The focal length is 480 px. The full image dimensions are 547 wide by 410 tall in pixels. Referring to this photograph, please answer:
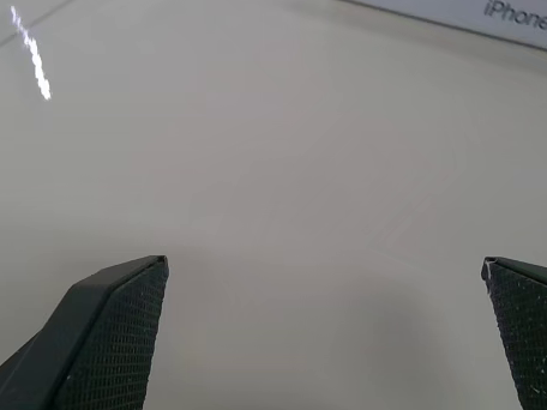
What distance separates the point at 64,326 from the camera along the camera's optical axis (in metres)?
0.066

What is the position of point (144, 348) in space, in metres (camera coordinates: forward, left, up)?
(0.086, 0.024, -0.027)

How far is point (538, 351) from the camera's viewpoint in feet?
0.260

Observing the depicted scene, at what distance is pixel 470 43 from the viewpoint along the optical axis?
22.0cm

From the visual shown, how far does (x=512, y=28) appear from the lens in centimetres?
21.1

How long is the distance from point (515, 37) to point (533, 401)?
0.184 meters

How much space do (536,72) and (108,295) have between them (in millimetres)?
211

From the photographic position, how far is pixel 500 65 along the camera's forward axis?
21.1 centimetres

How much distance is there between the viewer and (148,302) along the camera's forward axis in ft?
0.296

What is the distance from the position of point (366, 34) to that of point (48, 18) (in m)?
0.148

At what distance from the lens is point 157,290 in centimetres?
9.7

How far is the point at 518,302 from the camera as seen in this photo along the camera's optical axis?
8.8 cm

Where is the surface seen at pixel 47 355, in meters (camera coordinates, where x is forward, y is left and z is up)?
(0.061, 0.030, -0.020)

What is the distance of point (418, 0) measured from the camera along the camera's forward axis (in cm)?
22.0

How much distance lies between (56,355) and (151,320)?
0.104ft

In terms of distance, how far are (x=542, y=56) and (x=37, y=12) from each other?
0.236 metres

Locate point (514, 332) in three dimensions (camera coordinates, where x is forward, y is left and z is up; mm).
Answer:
(89, -46, -25)
